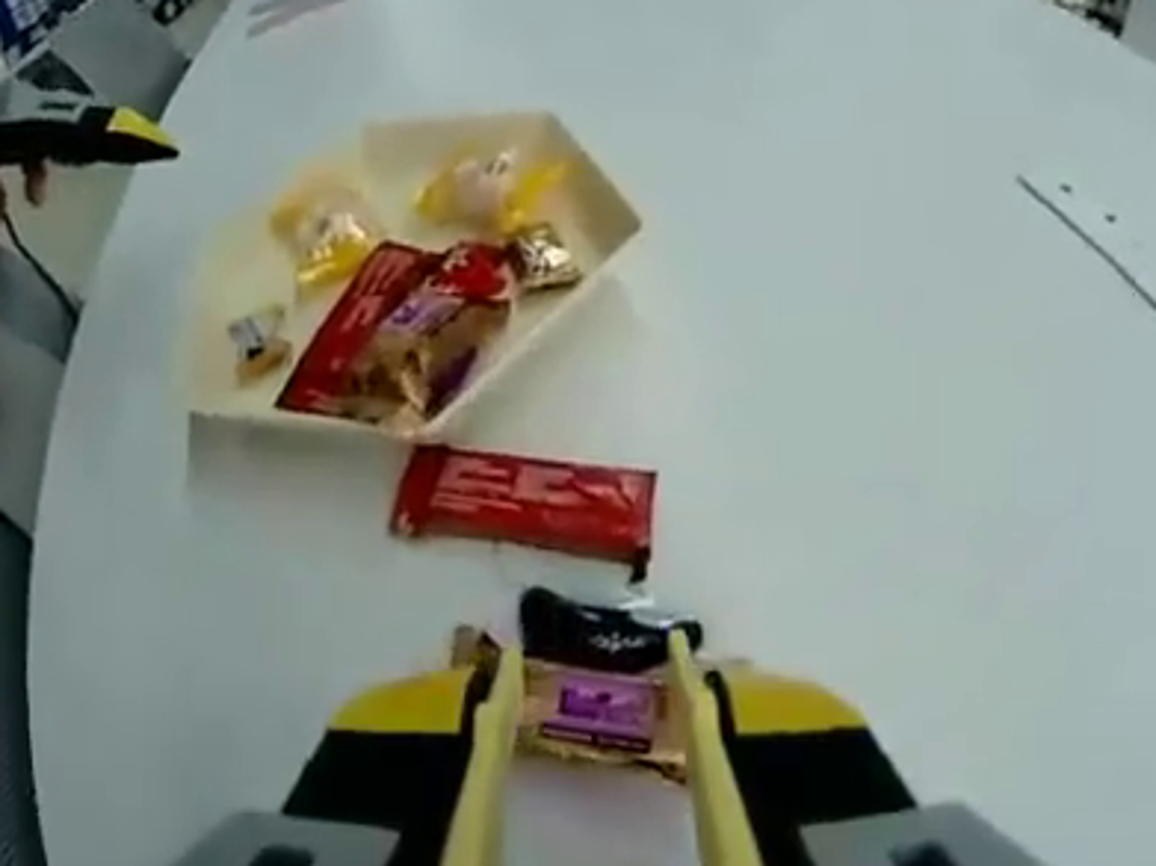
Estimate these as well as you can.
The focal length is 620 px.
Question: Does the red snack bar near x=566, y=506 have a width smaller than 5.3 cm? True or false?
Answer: True.

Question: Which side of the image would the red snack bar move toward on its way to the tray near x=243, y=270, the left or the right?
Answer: Left.

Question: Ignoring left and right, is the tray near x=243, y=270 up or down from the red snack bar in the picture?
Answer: Up.

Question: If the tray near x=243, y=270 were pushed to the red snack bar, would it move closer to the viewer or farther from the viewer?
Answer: Closer.

